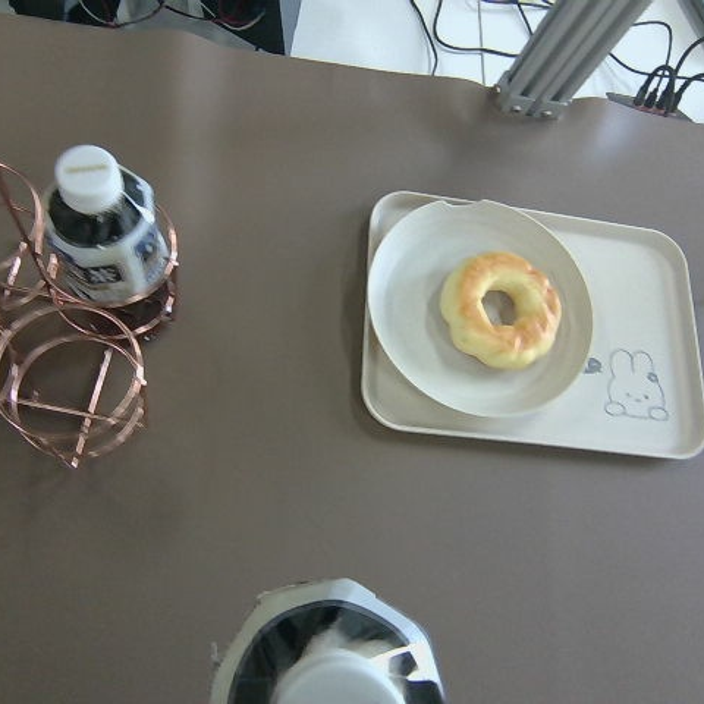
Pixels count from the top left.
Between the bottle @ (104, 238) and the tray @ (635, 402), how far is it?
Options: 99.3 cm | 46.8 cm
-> 46.8 cm
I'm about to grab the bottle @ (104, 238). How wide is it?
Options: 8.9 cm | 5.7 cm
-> 5.7 cm
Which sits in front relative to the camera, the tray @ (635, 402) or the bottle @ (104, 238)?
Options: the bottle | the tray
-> the bottle
